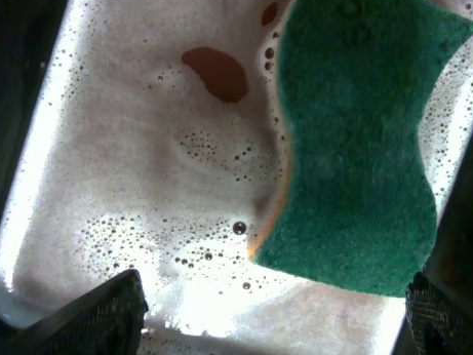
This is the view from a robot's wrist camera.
Set the gripper width for the brown-red stain at pixel (213, 64): how wide is it, in meters?
0.016
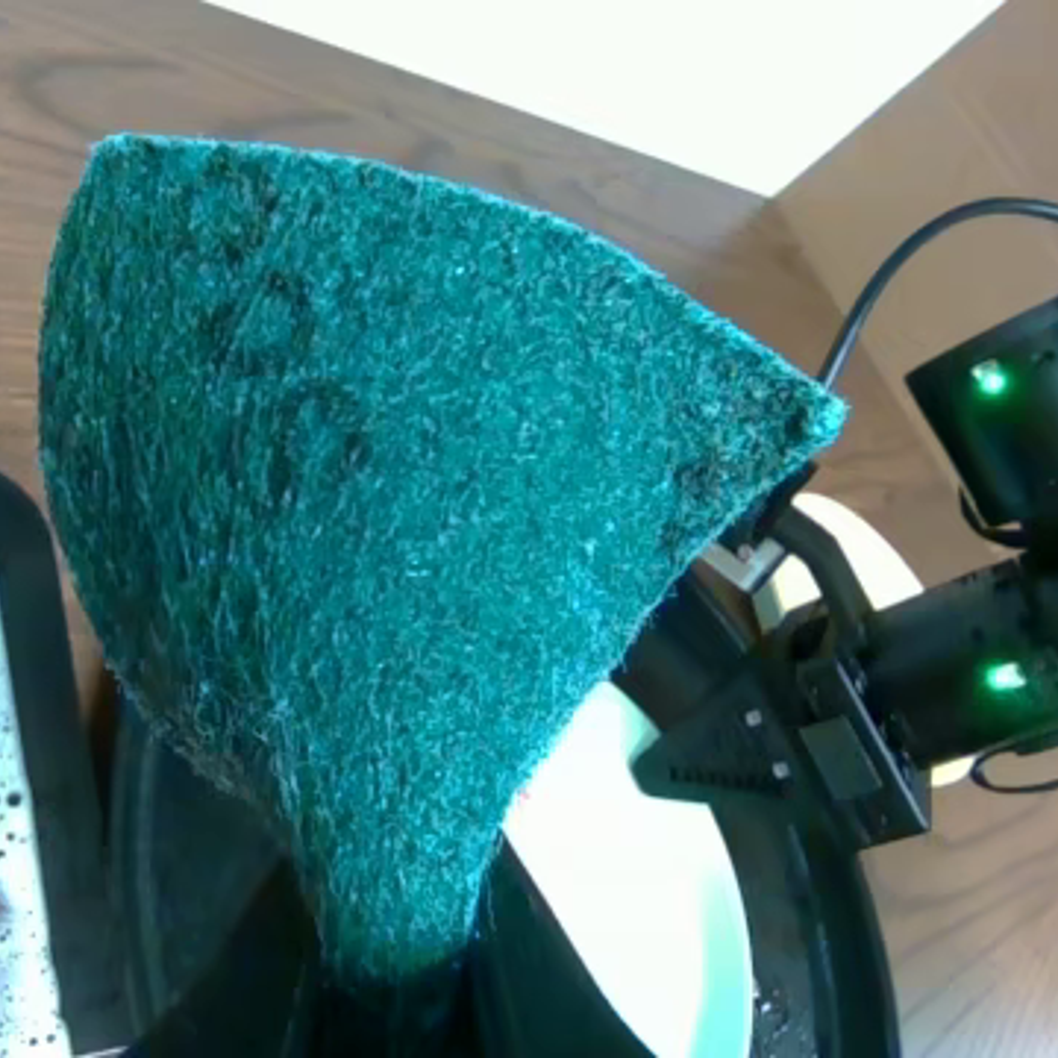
Set the gripper width for the green sponge: how wide is it, in meters?
0.061
